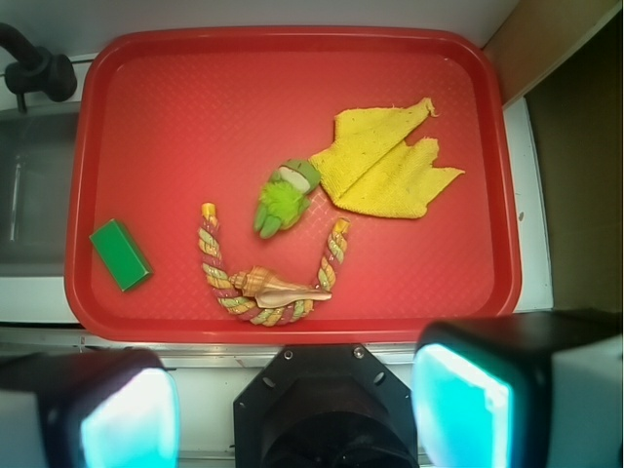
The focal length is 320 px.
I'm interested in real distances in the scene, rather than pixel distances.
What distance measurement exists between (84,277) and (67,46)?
24.5 centimetres

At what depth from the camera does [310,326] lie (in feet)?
0.89

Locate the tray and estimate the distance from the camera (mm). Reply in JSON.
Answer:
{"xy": [176, 117], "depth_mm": 305}

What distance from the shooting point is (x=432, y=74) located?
0.31 m

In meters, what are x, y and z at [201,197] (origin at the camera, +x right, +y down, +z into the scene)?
(-0.088, -0.038, 0.296)

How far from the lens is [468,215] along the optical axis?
0.29 m

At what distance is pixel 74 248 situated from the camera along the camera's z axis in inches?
11.05

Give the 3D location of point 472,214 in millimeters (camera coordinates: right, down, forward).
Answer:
(164, -23, 295)

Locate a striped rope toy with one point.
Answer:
[219,283]

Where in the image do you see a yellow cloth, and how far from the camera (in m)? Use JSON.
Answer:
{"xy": [385, 166], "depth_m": 0.293}

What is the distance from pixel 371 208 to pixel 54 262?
30.6cm

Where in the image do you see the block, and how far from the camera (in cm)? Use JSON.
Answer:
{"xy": [120, 253], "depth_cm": 27.8}

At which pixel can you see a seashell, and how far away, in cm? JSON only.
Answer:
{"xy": [278, 287], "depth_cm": 26.5}

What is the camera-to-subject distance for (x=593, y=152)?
0.25m

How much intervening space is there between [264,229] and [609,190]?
282 mm

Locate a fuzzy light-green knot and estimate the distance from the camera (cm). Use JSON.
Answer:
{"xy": [284, 200], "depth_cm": 26.3}

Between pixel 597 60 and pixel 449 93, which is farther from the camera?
pixel 449 93

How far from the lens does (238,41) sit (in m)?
0.31

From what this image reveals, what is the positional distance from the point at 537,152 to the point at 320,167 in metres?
0.22

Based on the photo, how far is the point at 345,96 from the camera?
30.9 cm

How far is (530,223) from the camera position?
29.9 centimetres

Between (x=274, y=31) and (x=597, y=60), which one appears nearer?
(x=597, y=60)
